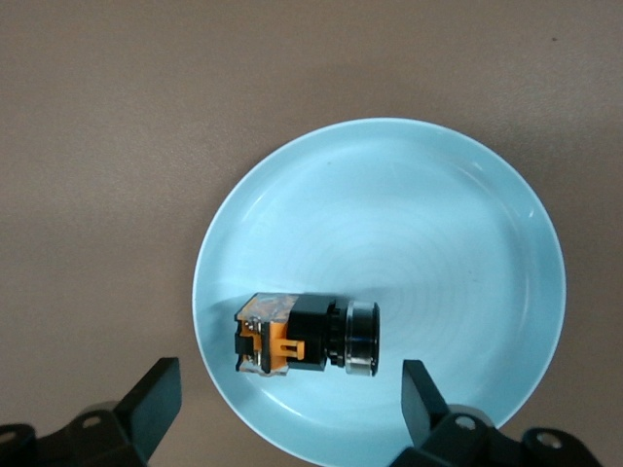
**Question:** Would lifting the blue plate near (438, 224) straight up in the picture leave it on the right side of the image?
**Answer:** yes

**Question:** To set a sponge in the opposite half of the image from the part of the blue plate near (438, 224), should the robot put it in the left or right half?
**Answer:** left

